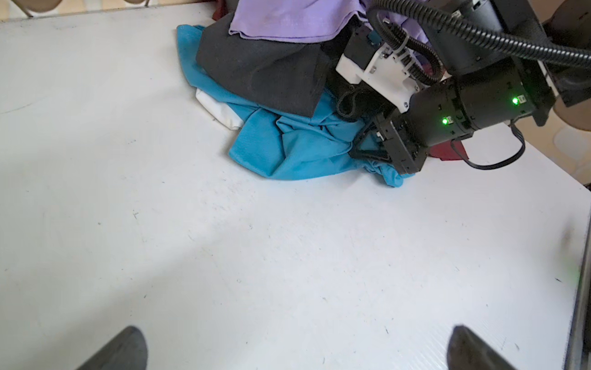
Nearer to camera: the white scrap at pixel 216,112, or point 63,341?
point 63,341
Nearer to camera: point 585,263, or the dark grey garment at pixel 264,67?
the dark grey garment at pixel 264,67
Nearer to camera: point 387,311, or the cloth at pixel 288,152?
point 387,311
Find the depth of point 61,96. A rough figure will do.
0.33 m
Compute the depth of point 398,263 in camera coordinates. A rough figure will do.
0.34 m
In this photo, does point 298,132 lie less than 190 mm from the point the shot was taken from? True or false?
false
